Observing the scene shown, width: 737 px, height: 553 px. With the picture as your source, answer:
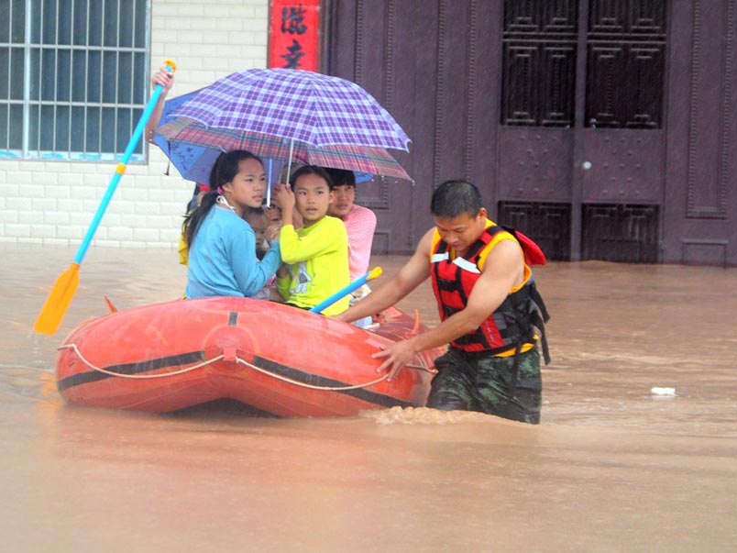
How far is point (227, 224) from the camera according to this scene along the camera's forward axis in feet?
28.5

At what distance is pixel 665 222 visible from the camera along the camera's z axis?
22369 mm

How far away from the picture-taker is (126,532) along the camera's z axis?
18.3ft

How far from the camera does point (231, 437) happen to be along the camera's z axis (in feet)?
25.2

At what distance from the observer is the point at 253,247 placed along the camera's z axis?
881 centimetres

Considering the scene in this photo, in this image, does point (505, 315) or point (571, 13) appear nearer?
point (505, 315)

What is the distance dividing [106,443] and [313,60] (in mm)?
14746

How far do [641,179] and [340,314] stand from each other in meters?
13.2

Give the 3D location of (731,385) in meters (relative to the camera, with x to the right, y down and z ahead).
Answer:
(1.78, 0.54, 10.90)

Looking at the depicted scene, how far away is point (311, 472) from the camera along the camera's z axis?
22.4ft

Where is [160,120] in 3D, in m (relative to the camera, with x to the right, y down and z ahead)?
(-0.95, -0.71, 10.19)

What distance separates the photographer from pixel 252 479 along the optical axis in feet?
21.7

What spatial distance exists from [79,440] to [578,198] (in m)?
15.2

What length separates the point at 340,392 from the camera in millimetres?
8275

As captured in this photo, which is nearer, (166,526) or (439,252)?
(166,526)

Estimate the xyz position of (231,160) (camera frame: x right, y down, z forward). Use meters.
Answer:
(-0.55, -0.47, 8.95)

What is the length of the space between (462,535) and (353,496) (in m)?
0.65

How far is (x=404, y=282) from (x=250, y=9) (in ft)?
43.7

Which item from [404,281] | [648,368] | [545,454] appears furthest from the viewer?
[648,368]

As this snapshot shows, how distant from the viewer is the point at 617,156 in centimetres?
2219

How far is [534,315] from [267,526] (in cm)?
319

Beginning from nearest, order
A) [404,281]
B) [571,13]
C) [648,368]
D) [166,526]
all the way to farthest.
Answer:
[166,526] < [404,281] < [648,368] < [571,13]

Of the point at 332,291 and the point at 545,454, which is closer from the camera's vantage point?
the point at 545,454
